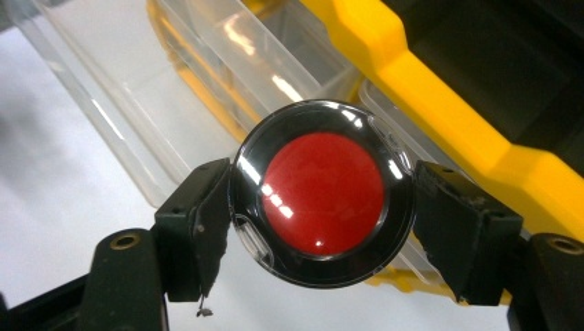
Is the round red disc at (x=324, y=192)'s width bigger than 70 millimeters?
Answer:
no
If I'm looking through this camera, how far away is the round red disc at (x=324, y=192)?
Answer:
The round red disc at (x=324, y=192) sits about 8.3 centimeters away.
